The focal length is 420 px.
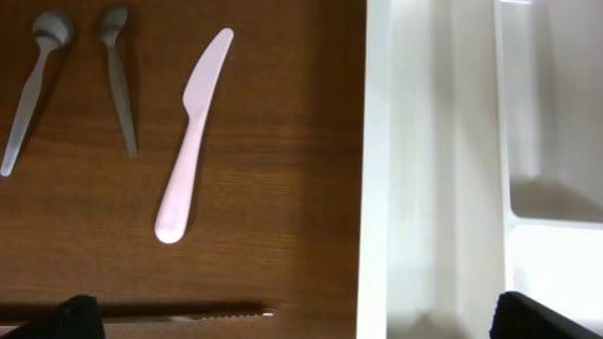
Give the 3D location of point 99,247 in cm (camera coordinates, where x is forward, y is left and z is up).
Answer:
(29.6, 14.6, -5.6)

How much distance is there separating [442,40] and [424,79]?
3.7 cm

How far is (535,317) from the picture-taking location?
0.08 m

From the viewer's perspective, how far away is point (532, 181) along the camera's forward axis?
12.36 inches

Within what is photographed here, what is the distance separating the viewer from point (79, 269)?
29.2cm

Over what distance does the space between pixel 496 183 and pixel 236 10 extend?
237mm

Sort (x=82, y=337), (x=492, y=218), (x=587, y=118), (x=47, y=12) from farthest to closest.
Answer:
(x=47, y=12) → (x=587, y=118) → (x=492, y=218) → (x=82, y=337)

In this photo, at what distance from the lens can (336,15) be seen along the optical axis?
34.0 centimetres

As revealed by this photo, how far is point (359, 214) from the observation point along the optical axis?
30.6cm

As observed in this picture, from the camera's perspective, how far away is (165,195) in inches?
11.91

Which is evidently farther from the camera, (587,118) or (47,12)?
(47,12)

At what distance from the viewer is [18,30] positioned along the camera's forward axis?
0.33m

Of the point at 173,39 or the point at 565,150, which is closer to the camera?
the point at 565,150

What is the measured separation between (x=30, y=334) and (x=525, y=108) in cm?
34.9

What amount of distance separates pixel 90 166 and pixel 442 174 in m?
0.26

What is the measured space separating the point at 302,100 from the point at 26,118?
20.9cm

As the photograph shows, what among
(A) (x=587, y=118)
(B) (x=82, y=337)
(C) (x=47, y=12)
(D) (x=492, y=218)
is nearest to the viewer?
(B) (x=82, y=337)

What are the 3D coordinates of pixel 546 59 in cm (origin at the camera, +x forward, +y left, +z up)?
(32.2, -19.1, 8.6)

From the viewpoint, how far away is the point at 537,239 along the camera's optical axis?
0.902 ft

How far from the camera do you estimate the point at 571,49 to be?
0.31 meters

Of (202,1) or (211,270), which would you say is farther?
(202,1)

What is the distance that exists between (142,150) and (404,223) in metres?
0.20

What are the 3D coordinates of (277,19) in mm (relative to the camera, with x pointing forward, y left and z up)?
(338, 19, 122)
